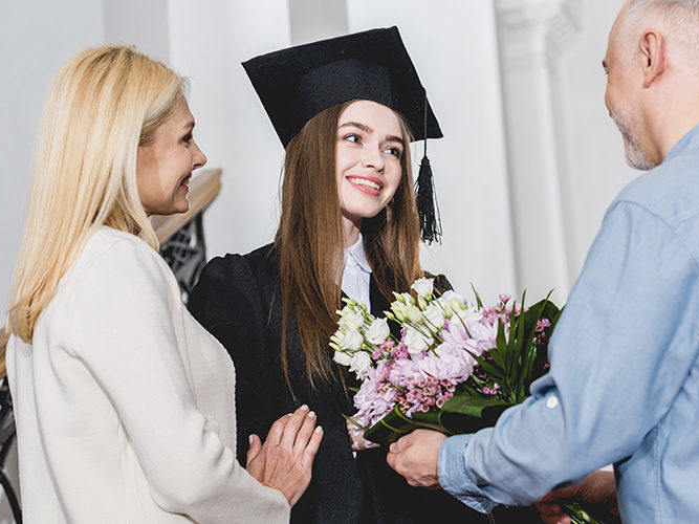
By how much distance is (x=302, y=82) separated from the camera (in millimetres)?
2631

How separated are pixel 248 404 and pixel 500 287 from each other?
2.05 metres

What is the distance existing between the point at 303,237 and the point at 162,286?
89 cm

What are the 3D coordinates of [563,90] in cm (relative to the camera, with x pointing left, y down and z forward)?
(-117, -94, 503)

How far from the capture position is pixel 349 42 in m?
2.61

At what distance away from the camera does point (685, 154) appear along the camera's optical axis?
1.49 m

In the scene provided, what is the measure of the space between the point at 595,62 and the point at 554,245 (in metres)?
1.04

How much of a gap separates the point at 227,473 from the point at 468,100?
2873mm

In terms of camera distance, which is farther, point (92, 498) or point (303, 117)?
point (303, 117)

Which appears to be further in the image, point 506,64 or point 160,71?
point 506,64

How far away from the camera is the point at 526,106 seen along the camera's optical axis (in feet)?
16.0

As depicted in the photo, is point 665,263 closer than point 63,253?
Yes

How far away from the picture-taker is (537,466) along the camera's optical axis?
147cm

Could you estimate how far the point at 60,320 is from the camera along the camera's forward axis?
1593 mm

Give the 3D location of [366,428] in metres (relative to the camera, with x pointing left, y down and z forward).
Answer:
(-0.04, 0.37, 2.02)

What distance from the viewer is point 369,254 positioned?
2.73 meters

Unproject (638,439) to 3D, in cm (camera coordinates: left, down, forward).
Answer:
(-45, 28, 143)

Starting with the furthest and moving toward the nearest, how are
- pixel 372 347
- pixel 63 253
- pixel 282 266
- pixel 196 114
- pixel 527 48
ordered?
pixel 527 48, pixel 196 114, pixel 282 266, pixel 372 347, pixel 63 253

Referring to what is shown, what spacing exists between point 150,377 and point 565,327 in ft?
2.30

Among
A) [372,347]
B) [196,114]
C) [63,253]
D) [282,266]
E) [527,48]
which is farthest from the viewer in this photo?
[527,48]

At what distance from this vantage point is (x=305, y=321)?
235 centimetres

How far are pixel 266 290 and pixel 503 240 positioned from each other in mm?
1885

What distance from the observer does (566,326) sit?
4.74 feet
